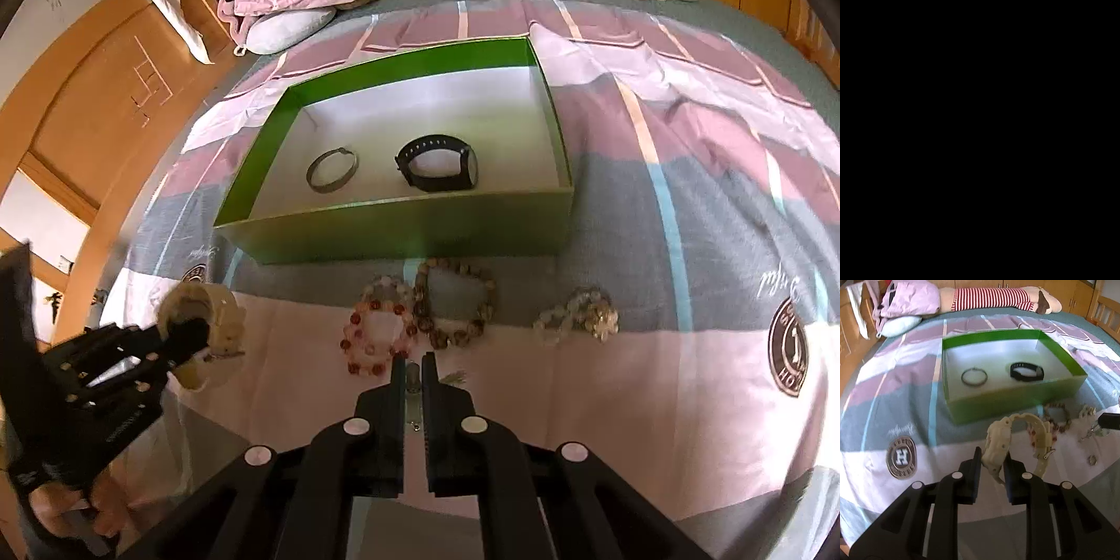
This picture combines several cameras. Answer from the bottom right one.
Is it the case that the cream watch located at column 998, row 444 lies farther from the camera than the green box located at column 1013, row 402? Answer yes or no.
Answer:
no
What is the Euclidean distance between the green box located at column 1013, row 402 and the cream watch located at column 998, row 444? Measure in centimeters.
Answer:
Just about 13.0 cm.
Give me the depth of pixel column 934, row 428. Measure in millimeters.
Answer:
It's 232 mm away.
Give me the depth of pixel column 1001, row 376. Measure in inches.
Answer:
Roughly 11.3 in.
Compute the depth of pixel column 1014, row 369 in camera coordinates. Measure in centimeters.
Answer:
The camera is 29.5 cm from pixel column 1014, row 369.
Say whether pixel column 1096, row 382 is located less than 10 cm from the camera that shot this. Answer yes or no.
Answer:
no
